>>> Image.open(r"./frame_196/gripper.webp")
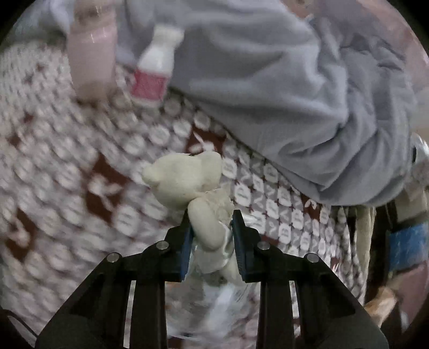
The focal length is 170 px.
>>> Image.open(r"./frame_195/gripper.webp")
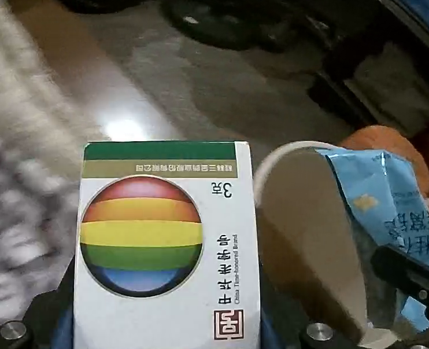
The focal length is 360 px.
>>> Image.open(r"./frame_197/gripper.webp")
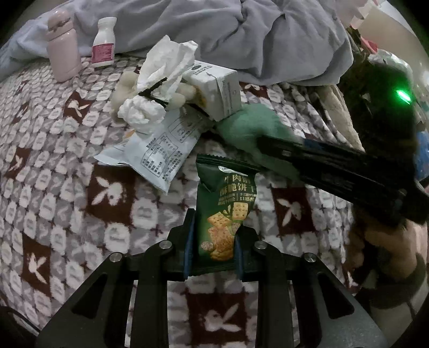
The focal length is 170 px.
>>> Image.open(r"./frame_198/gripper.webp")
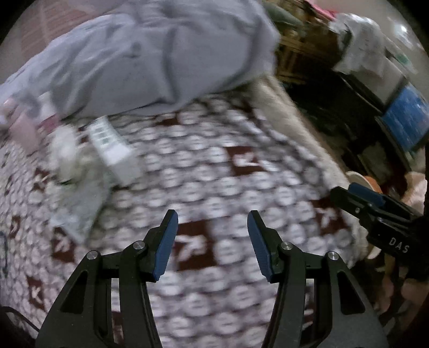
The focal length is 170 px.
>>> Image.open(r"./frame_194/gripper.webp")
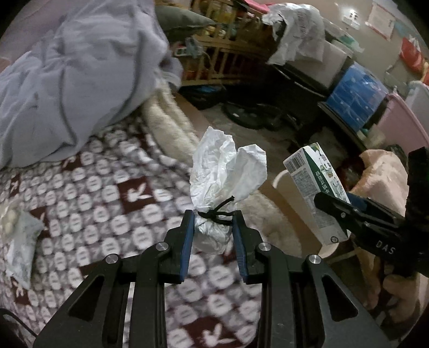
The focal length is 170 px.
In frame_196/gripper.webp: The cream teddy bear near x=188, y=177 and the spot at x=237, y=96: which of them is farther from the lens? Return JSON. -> {"estimate": "spot at x=237, y=96"}
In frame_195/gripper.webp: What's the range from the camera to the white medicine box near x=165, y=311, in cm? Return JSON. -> {"estimate_cm": 8.9}
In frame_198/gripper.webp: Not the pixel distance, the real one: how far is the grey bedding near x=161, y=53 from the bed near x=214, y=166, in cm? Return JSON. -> {"estimate_cm": 20.9}
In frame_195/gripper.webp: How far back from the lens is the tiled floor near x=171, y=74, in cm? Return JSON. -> {"estimate_cm": 97.8}
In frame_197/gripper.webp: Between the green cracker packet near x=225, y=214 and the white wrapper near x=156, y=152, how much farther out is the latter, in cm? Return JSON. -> {"estimate_cm": 3.6}
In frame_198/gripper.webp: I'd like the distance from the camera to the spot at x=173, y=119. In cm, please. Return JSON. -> {"estimate_cm": 27.0}
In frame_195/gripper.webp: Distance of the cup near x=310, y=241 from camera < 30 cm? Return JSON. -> {"estimate": false}
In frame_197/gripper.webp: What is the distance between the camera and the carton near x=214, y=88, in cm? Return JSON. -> {"estimate_cm": 13.6}
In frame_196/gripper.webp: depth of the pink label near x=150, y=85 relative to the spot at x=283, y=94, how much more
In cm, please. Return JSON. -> {"estimate_cm": 2.7}
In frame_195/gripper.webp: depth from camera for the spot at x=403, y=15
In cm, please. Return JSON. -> {"estimate_cm": 79.0}
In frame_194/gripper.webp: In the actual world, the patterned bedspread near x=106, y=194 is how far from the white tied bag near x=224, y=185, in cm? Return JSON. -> {"estimate_cm": 19.8}
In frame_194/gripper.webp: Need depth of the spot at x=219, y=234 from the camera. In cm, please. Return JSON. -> {"estimate_cm": 11.3}
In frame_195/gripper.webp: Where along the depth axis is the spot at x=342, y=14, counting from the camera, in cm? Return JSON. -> {"estimate_cm": 124.3}
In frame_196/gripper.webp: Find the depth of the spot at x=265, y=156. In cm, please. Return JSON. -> {"estimate_cm": 23.0}
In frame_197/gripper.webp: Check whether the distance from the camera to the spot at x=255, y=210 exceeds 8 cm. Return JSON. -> {"estimate": true}
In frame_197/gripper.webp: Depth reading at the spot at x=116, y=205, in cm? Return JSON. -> {"estimate_cm": 13.6}
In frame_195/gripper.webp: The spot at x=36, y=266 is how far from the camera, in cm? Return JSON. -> {"estimate_cm": 18.4}
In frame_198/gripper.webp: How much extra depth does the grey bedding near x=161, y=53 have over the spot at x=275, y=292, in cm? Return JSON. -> {"estimate_cm": 6.8}
